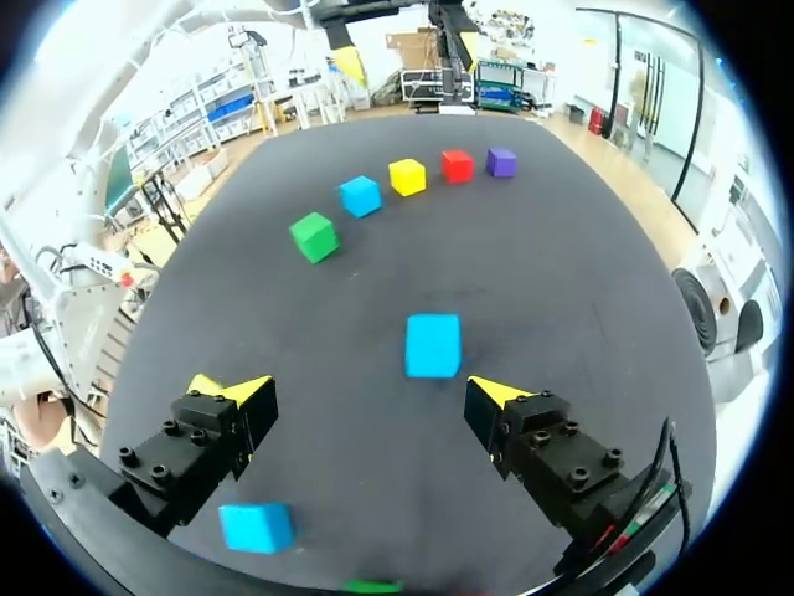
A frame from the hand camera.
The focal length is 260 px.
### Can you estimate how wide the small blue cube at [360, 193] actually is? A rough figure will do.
4 cm

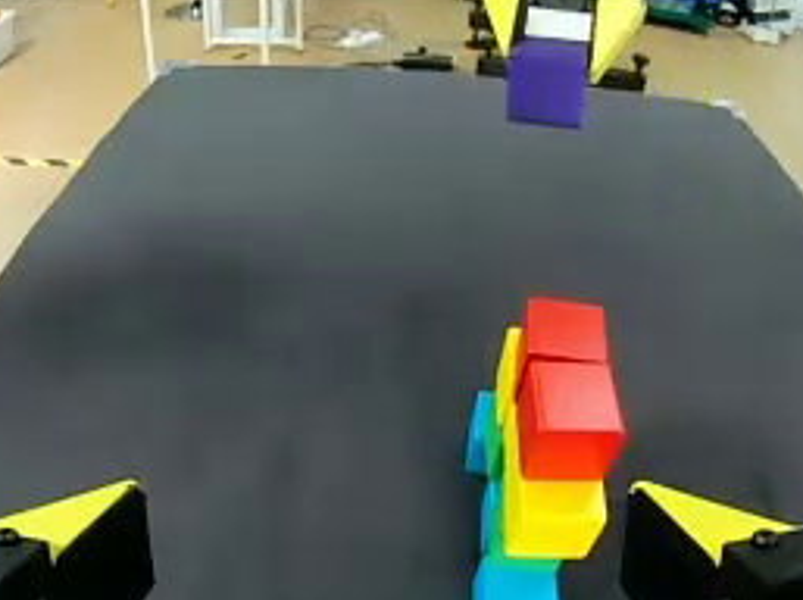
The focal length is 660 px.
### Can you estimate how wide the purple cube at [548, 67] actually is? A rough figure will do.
3 cm

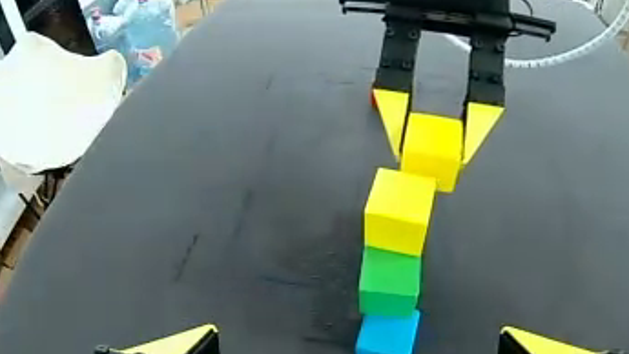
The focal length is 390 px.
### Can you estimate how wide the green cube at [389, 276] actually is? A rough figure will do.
3 cm

